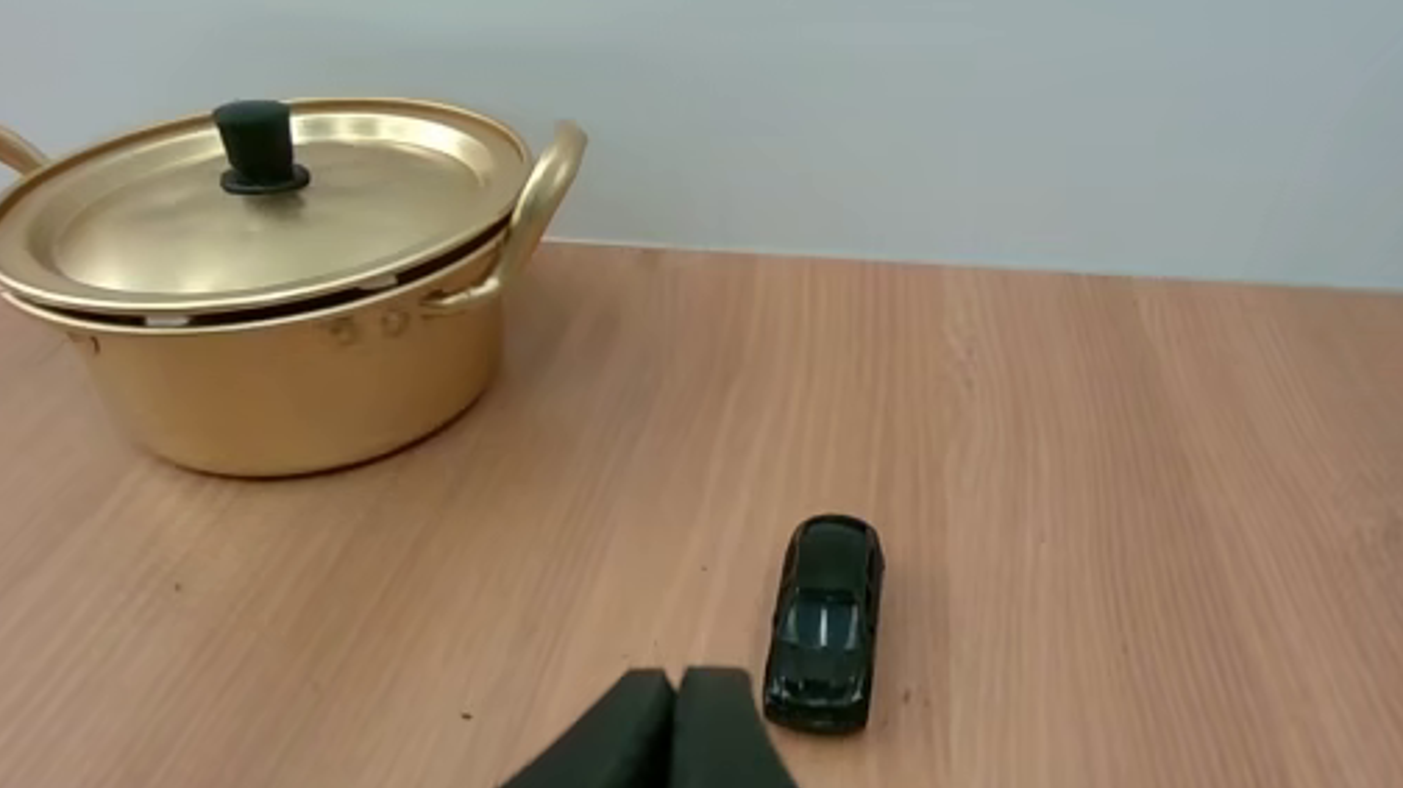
Q: Which way would a fan aimed from the lid at [238, 207] at the black car at [833, 574] push the air, left or right as seen by the camera?
[A] left [B] right
A: [B]
Q: If the image centre were the origin and the x-axis pointed right, would the lid at [238, 207]'s x value be negative or positive?
[A] positive [B] negative
A: [B]
Q: If someone blew on the black knob at [257, 123] from the side facing the middle of the photo, which way would it drift in the image, right or left?
[A] right [B] left
A: [B]
Q: Ignoring the half of the frame that the pot at [271, 277] is missing from, which half remains to look at, right or left?
[A] right [B] left
A: [B]
Q: Suppose the black knob at [257, 123] moved straight down the image without any sideways drift. Would it end up in the right half of the frame?
[A] no [B] yes
A: [A]
Q: Where, right or left, would the pot at [271, 277] be in a top-bottom flipped copy of the picture?
[A] left [B] right
A: [A]
